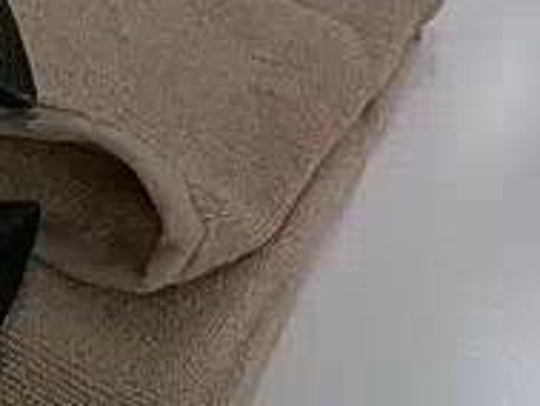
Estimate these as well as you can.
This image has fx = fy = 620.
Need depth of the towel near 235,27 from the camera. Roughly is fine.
Somewhere near 11 in.

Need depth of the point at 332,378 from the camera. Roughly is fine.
Somewhere near 8 in.

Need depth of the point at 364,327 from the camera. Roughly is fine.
Somewhere near 9 in.

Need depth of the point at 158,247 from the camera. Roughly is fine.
Somewhere near 8 in.

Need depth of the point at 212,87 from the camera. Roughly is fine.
Somewhere near 10 in.

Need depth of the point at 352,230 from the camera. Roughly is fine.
Somewhere near 10 in.

